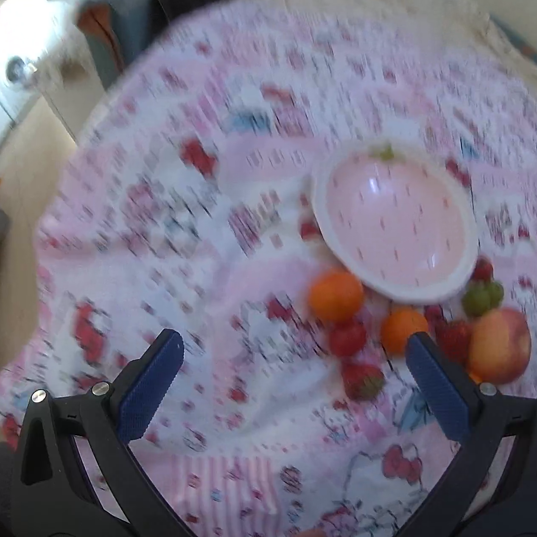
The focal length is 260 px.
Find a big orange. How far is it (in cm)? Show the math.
Location: (335, 296)
Edges: (316, 316), (355, 277)
Apparent span = √((355 - 316)² + (316 - 277)²) = 55 px
Real span ≈ 4.3 cm
Depth = focal length · real span / apparent span = 260 · 4.3 / 55 = 20.3 cm
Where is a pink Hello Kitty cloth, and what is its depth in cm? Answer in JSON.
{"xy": [177, 219], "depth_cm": 22.7}
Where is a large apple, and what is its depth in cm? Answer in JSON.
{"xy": [500, 337], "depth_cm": 16.8}
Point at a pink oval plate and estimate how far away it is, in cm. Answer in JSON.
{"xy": [392, 214], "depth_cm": 27.2}
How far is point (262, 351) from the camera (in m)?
0.195
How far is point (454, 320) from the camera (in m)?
0.209
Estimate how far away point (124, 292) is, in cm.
18.6
